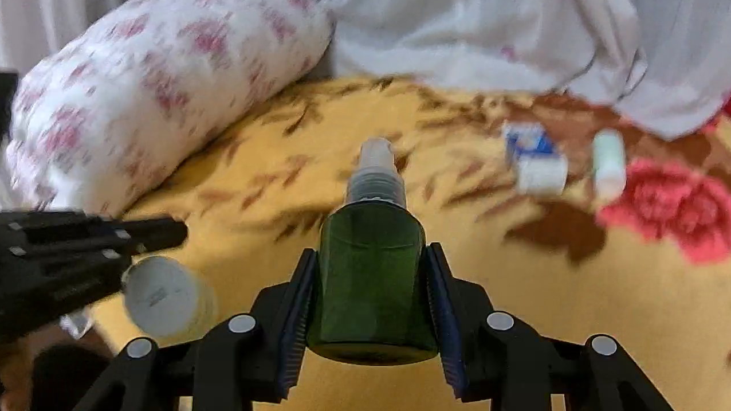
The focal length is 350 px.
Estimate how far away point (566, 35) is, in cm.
47.8
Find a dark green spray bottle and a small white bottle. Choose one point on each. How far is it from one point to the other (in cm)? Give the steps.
Dark green spray bottle: pixel (372, 289), depth ≈ 9.8 cm
Small white bottle: pixel (609, 163), depth ≈ 31.3 cm
Gap in the image plane ≈ 25.5 cm
Depth gap = 31.3 - 9.8 = 21.5 cm
Straight-line distance = √(gap in the image plane² + depth gap²) = √(25.5² + 21.5²) = 33.4 cm
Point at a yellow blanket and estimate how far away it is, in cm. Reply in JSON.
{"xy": [618, 294], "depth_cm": 21.5}
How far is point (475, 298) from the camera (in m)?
0.09
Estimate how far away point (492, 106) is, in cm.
52.9
